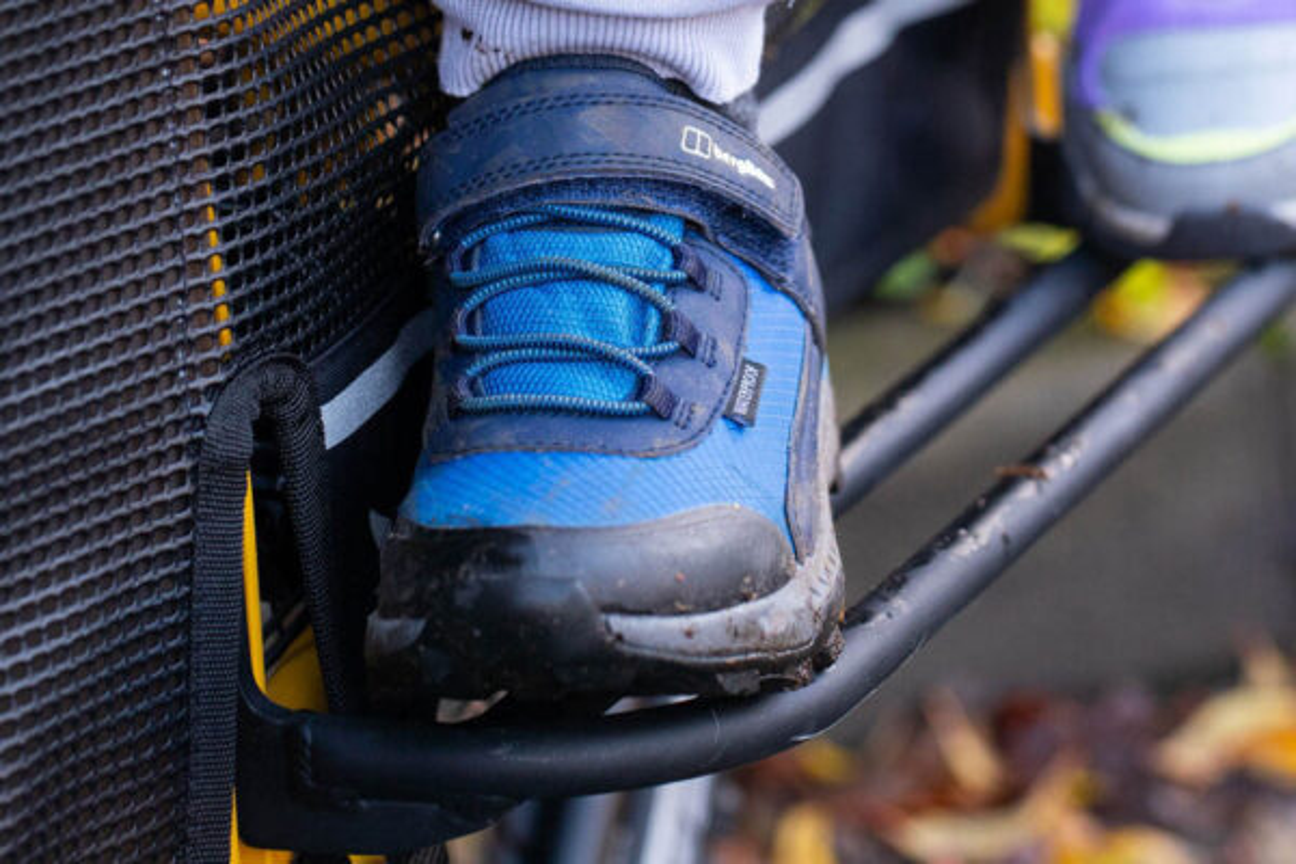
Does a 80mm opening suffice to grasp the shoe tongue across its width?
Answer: Yes.
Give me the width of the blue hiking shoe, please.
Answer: I'd say 67mm.
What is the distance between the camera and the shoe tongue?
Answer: Around 409mm.
